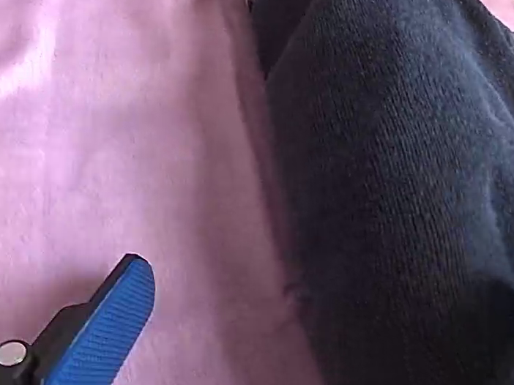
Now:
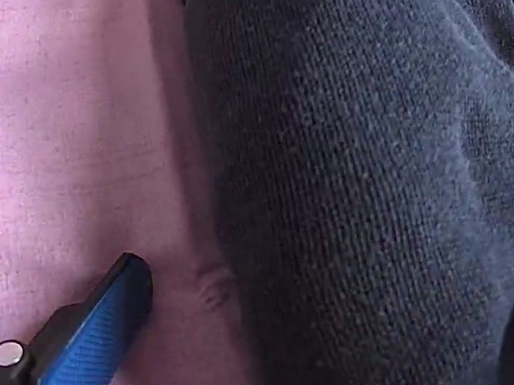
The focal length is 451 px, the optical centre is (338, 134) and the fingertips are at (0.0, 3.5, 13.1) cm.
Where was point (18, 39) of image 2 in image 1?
[121, 84]
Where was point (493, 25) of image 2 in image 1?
out of view
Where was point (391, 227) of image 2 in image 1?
[445, 255]
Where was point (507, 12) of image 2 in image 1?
out of view
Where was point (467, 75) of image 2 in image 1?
[497, 146]
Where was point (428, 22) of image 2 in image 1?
[471, 103]
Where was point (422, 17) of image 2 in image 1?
[467, 99]
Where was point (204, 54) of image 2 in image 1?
[295, 118]
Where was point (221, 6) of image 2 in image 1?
[309, 81]
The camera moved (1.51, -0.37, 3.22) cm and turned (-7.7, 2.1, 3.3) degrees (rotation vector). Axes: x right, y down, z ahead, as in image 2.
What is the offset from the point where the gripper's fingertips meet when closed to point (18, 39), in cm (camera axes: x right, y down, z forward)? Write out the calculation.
Same point in image 1: (121, 84)
Lens distortion: too large to triangulate
Depth ≈ 11.5 cm
Right of the camera ≈ -10.2 cm
Down from the camera ≈ -3.0 cm
From the fingertips = (right, down, depth) − fingertips = (-10.2, -3.0, 11.5) − (0.0, 3.5, 13.1) = (-10.2, -6.5, -1.6) cm
Between the fingers? no
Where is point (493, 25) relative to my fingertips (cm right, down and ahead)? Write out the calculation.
Same point in image 1: out of view, so can't triangulate
Depth ≈ 13.9 cm
Right of the camera ≈ 5.1 cm
Down from the camera ≈ -3.6 cm
From the fingertips = (right, down, depth) − fingertips = (5.1, -3.6, 13.9) − (0.0, 3.5, 13.1) = (5.1, -7.1, 0.8) cm
Between the fingers? no
